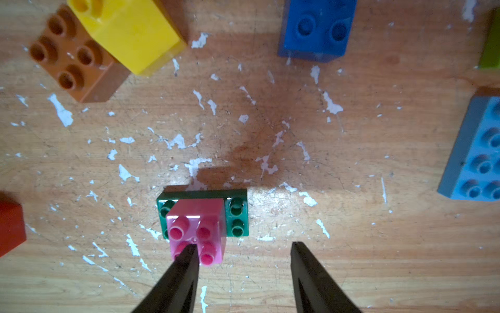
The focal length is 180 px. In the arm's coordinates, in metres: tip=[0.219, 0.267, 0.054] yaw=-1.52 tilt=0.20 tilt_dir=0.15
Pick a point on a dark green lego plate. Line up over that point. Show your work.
Dark green lego plate: pixel (235, 198)
Going straight down, the gripper lands at: (246, 219)
Offset right in the image ≈ -0.008 m
Offset up in the image ≈ 0.014 m
Image right, in the arm's axes = (cos(yaw), sin(yaw)) = (cos(-1.52), sin(-1.52)) = (0.051, -0.999)
Image up, in the arm's axes = (-sin(yaw), cos(yaw)) = (0.999, 0.051)
Move = offset right · image right + offset up · image up = -0.008 · (0.051, -0.999) + 0.014 · (0.999, 0.051) = (0.014, 0.009) m
New position = tip + move = (0.219, 0.267) + (0.014, 0.009) = (0.233, 0.276) m
Distance to move = √(0.014² + 0.009²) = 0.017 m
Lined up to begin with (within 0.02 m)? 0.017 < 0.02, so yes
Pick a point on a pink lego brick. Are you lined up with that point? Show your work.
Pink lego brick: pixel (197, 216)
Going straight down, the gripper lands at: (246, 219)
Offset right in the image ≈ -0.028 m
Offset up in the image ≈ 0.013 m
Image right, in the arm's axes = (cos(yaw), sin(yaw)) = (cos(-1.52), sin(-1.52)) = (0.051, -0.999)
Image up, in the arm's axes = (-sin(yaw), cos(yaw)) = (0.999, 0.051)
Move = offset right · image right + offset up · image up = -0.028 · (0.051, -0.999) + 0.013 · (0.999, 0.051) = (0.012, 0.029) m
New position = tip + move = (0.219, 0.267) + (0.012, 0.029) = (0.231, 0.296) m
Distance to move = √(0.012² + 0.029²) = 0.031 m
Lined up (within 0.02 m)? 0.031 ≥ 0.02, so no
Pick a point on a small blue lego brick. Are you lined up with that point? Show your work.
Small blue lego brick: pixel (316, 23)
Going straight down, the gripper lands at: (246, 219)
Offset right in the image ≈ 0.035 m
Offset up in the image ≈ 0.108 m
Image right, in the arm's axes = (cos(yaw), sin(yaw)) = (cos(-1.52), sin(-1.52)) = (0.051, -0.999)
Image up, in the arm's axes = (-sin(yaw), cos(yaw)) = (0.999, 0.051)
Move = offset right · image right + offset up · image up = 0.035 · (0.051, -0.999) + 0.108 · (0.999, 0.051) = (0.110, -0.029) m
New position = tip + move = (0.219, 0.267) + (0.110, -0.029) = (0.329, 0.238) m
Distance to move = √(0.110² + (-0.029)²) = 0.114 m
Lined up (within 0.02 m)? 0.114 ≥ 0.02, so no
